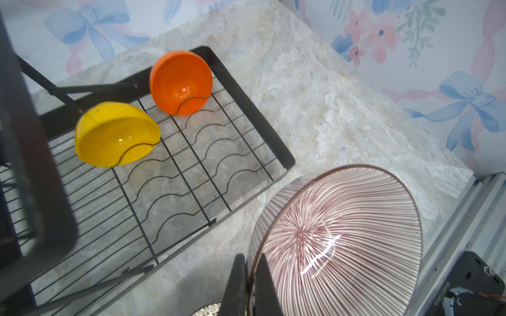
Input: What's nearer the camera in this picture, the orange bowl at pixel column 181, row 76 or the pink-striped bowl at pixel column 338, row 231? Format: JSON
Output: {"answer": "pink-striped bowl"}
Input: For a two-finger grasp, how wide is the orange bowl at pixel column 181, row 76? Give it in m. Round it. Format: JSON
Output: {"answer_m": 0.11}
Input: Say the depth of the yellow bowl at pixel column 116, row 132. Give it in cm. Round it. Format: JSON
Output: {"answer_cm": 28}
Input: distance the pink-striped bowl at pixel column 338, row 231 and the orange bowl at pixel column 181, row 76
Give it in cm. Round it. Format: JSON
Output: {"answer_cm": 33}
